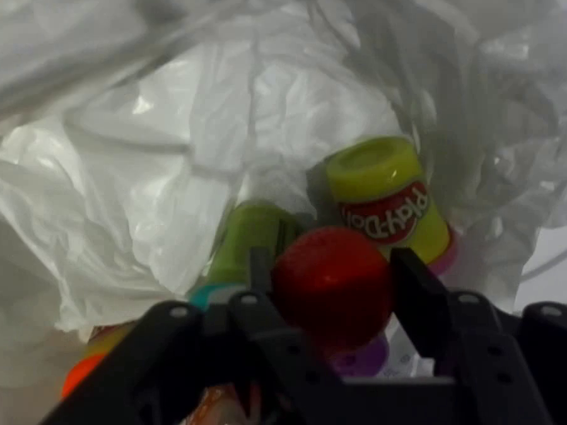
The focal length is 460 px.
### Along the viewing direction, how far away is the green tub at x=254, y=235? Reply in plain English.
That's 20 cm.

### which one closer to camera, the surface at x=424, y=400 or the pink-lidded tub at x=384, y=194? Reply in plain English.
Pretty sure it's the surface at x=424, y=400.

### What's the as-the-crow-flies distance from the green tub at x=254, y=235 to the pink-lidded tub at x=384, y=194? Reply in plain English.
Close to 6 cm.

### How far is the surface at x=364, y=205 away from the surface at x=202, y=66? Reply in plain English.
About 9 cm.

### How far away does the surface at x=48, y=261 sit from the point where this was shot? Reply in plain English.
The camera is 19 cm from the surface at x=48, y=261.

